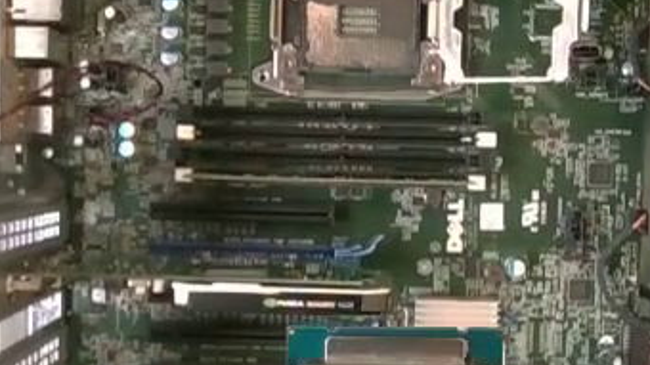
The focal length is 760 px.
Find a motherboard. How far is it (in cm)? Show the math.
Location: (348, 96)
Edges: (46, 152), (641, 152)
Apparent size = 641 - 46 = 595 px
Actual size ≈ 29.6 cm
Distance = focal length × actual size / apparent size = 760 × 29.6 / 595 = 37.8 cm
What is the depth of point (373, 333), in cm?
16.3
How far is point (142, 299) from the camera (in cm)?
38.0
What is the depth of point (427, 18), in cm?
36.9
